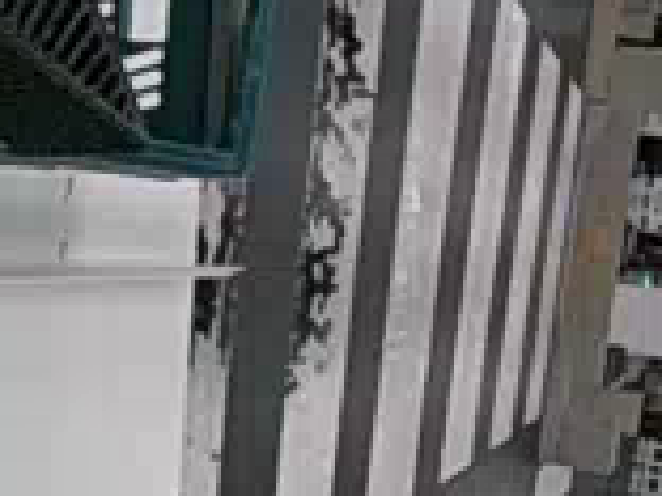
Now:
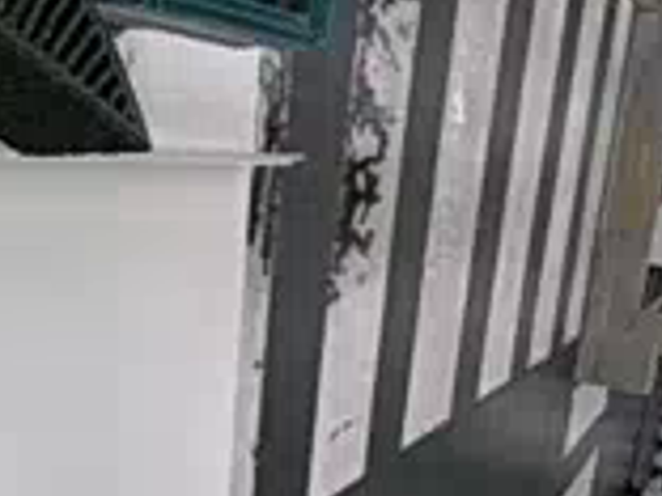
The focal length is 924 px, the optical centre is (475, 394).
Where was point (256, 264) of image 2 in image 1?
[211, 358]
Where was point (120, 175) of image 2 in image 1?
[70, 293]
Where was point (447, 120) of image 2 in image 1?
[403, 210]
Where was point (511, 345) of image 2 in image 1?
[472, 428]
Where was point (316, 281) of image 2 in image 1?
[274, 371]
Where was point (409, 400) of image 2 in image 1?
[370, 487]
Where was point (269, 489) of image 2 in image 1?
out of view
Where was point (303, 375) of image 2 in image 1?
[261, 465]
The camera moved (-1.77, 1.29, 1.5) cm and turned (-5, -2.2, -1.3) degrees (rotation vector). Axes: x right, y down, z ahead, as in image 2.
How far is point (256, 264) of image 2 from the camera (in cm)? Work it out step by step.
Match in image 1: (211, 358)
Lens distortion: small
With the camera's turn undone = (211, 358) rotated by (5, 2.2, 1.3) degrees = (249, 272)
Parallax in y = 272 − 264 = 8 px, too small to triangulate
Estimated depth ≈ 214.5 cm
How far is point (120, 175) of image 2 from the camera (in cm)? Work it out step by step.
Match in image 1: (70, 293)
Lens distortion: small
With the camera's turn undone = (70, 293) rotated by (5, 2.2, 1.3) degrees = (110, 204)
Parallax in y = 204 − 175 = 29 px
Pixels from centre = 204 − 394 = -190 px
Depth = (focal length × move down − pixels from centre × move ahead) / parallax = (924 × 1.29 − (-190) × 1.5) / 29 = (1191.96 − (-285)) / 29 = 1476.96 / 29 = 50.9 cm
